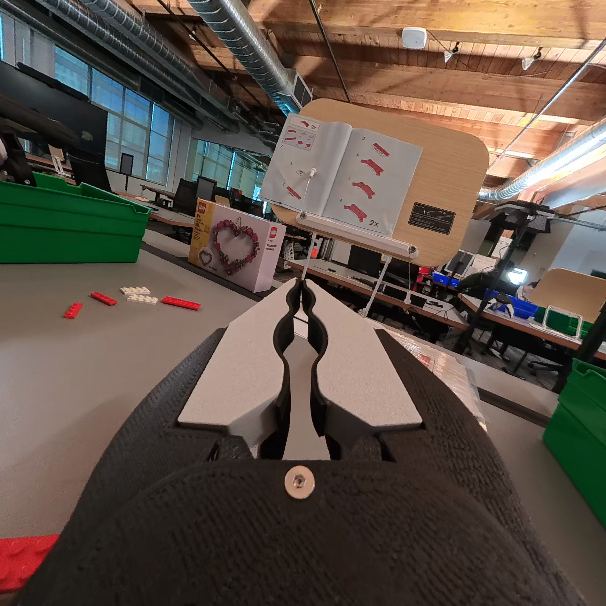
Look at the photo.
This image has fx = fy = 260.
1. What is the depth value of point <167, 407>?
Around 68 mm
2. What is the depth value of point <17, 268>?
Around 326 mm
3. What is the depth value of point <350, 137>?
Around 455 mm
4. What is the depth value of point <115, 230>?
Around 415 mm
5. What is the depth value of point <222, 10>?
Around 2538 mm
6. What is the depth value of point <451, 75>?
Around 3544 mm
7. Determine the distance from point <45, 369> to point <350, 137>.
Around 511 mm
